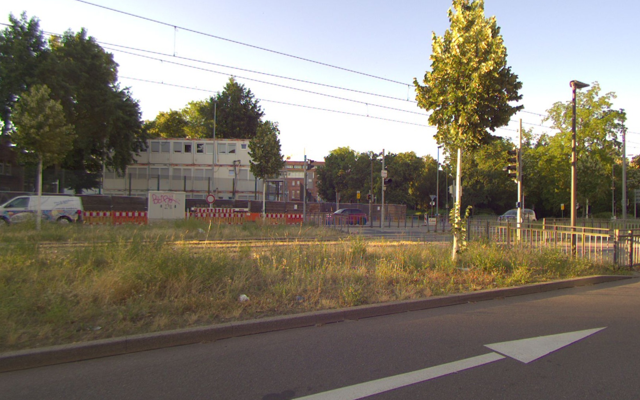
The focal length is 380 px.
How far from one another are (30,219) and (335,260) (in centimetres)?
1467

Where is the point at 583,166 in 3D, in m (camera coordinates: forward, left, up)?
(33.68, -23.78, 2.95)

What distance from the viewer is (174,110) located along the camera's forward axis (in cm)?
6545

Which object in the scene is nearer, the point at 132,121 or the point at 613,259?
the point at 613,259

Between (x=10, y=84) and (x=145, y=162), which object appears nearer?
(x=10, y=84)

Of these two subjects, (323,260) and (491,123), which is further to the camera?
(491,123)

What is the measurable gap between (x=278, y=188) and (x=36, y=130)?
1309 inches

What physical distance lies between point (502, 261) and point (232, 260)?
581 centimetres

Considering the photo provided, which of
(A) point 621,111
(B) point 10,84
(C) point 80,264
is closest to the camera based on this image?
(C) point 80,264

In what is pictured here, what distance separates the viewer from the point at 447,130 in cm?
906

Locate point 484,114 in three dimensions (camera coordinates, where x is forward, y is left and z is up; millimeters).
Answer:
(8951, -3895, 1939)

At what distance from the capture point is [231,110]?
5157 cm

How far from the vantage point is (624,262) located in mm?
8911

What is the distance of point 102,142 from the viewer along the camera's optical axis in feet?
142

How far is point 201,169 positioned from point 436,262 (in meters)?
39.2

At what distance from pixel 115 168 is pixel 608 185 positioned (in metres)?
76.0

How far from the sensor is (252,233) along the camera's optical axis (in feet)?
56.2

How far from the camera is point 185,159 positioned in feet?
142

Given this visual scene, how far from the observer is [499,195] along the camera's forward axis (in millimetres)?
63089

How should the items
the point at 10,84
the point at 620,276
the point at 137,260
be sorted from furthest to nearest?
1. the point at 10,84
2. the point at 620,276
3. the point at 137,260

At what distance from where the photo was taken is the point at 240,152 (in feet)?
142

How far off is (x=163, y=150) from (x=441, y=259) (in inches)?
1625

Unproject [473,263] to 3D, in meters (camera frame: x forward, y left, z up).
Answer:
(7.93, -3.22, -1.27)
